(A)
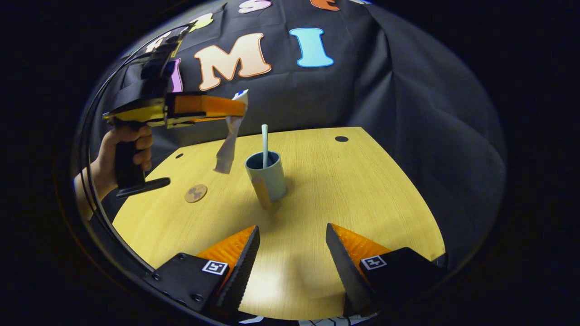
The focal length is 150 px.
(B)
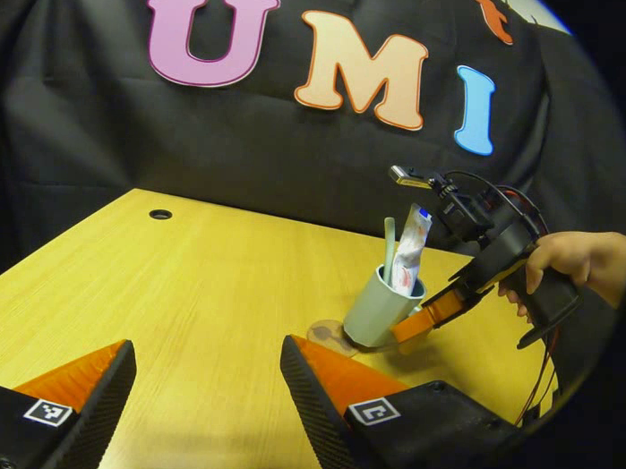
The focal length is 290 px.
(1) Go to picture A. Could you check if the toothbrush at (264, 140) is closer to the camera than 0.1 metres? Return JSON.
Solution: {"answer": false}
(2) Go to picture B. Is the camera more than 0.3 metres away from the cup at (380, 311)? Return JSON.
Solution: {"answer": true}
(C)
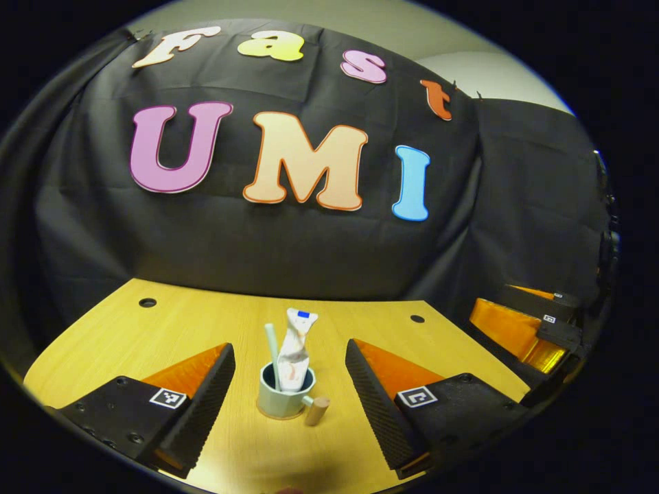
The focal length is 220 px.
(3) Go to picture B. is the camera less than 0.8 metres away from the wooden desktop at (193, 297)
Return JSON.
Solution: {"answer": true}
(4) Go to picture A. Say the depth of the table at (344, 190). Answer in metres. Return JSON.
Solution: {"answer_m": 0.312}
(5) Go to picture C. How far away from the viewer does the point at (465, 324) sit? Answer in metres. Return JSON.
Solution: {"answer_m": 0.842}
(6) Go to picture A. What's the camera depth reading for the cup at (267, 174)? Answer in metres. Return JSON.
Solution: {"answer_m": 0.268}
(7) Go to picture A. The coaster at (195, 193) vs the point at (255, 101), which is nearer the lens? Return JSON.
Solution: {"answer": "coaster at (195, 193)"}
